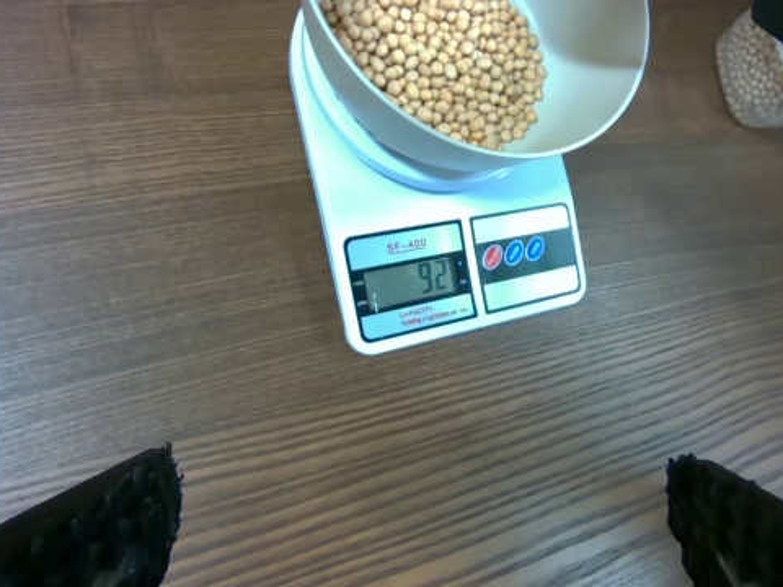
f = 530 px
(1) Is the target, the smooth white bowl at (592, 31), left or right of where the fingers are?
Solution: I'm going with right.
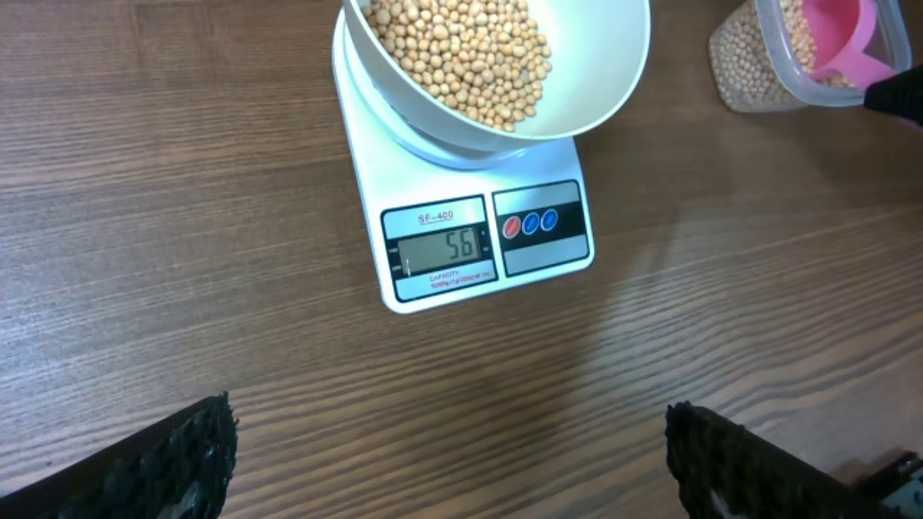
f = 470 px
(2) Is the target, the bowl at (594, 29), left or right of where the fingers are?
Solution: I'm going with right.
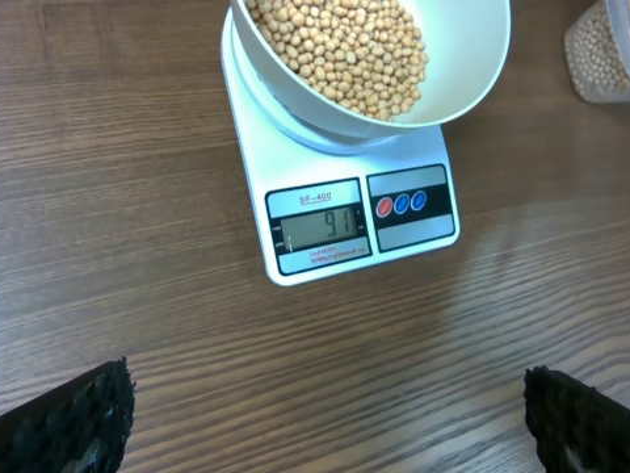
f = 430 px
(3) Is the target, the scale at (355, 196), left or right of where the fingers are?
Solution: I'm going with right.
